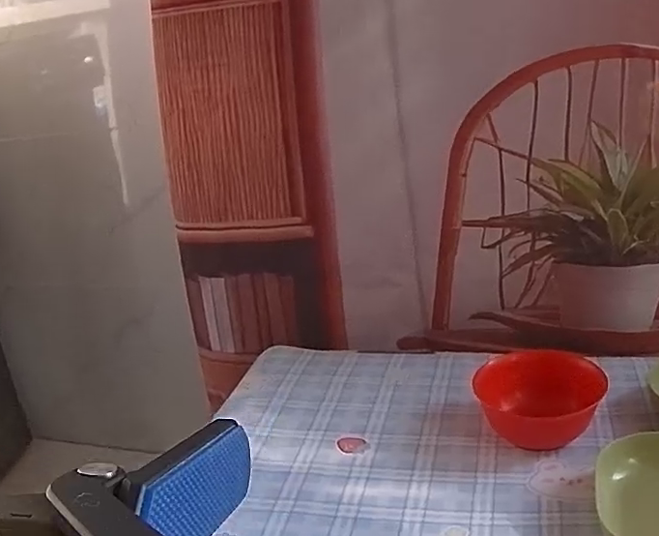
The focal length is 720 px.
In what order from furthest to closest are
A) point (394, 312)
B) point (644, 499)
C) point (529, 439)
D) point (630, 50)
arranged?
point (394, 312), point (630, 50), point (529, 439), point (644, 499)

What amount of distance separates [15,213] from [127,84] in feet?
1.269

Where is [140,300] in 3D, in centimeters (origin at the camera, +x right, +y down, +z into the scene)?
(-37.7, 6.4, 140.1)

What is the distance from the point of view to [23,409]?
5.216 ft

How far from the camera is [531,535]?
49.3 centimetres

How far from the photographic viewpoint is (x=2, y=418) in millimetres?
1492

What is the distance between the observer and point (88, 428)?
1.577 meters

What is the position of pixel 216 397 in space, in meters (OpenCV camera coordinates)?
(-0.159, 0.176, 0.983)

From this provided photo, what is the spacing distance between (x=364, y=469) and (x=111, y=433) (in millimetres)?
1122

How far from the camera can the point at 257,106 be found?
0.816m

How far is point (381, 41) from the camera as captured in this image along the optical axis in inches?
29.98

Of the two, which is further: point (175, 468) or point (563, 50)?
point (563, 50)

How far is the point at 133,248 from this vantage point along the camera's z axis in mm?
1359

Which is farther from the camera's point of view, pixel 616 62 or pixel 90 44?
pixel 90 44

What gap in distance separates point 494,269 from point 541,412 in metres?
0.238

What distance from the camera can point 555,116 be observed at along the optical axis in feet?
2.455

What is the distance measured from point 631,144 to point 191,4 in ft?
1.725
